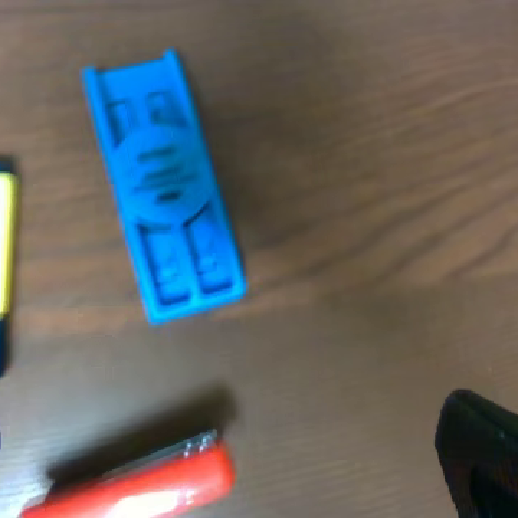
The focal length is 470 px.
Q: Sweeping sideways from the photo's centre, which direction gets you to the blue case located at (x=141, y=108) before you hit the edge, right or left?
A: left
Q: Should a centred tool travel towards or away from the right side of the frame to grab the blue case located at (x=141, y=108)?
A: away from
